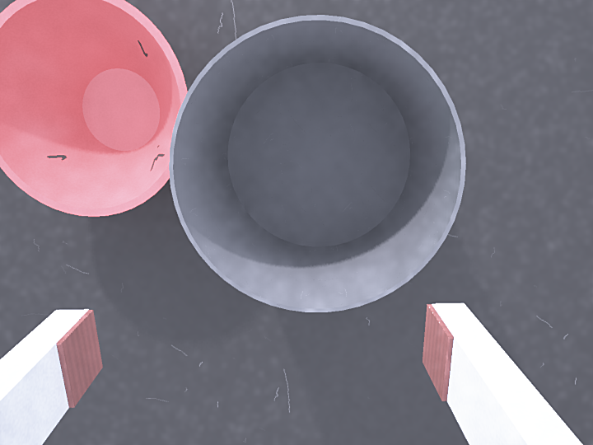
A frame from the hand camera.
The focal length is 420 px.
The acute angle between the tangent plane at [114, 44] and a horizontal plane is 54°.
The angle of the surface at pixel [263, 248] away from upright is 3°.
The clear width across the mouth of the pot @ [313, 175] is 0.109 m.
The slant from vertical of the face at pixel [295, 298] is 2°.
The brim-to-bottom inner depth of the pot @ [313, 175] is 0.078 m.
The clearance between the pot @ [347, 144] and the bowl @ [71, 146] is 0.006 m.
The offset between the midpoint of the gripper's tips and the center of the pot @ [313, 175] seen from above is 0.043 m.
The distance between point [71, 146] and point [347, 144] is 0.150 m.
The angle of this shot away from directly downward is 14°.
